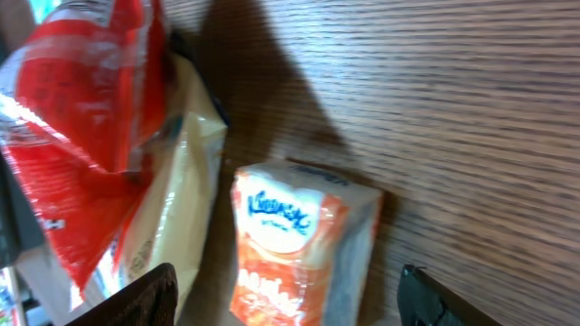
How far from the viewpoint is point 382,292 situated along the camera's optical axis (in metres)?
0.125

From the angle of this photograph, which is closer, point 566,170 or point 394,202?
point 566,170

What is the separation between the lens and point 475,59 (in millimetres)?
92

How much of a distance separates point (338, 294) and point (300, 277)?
0.056 ft

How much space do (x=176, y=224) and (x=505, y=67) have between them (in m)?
0.144

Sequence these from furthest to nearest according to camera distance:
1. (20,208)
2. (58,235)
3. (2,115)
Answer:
(20,208), (58,235), (2,115)

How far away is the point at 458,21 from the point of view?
9.2 cm

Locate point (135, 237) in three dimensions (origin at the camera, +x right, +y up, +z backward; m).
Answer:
(-0.085, -0.041, -0.172)

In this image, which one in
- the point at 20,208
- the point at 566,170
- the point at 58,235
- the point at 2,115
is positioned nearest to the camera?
the point at 566,170

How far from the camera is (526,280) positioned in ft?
0.306

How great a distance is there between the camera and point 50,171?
122 mm

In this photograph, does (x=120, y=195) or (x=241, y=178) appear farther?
(x=120, y=195)

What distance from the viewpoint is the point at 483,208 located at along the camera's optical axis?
0.319ft

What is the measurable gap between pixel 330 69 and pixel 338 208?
55mm

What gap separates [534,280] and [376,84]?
0.077 metres

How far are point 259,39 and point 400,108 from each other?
0.071 metres

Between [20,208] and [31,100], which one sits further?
[20,208]

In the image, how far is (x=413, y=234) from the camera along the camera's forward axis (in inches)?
4.43

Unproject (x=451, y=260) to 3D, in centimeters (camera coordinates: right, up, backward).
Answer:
(5.4, -3.2, -10.6)

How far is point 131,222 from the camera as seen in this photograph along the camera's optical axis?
172mm

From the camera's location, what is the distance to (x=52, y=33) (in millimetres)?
106

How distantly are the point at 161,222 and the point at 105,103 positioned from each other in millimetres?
71

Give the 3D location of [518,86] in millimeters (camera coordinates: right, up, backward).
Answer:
(63, 21, -87)
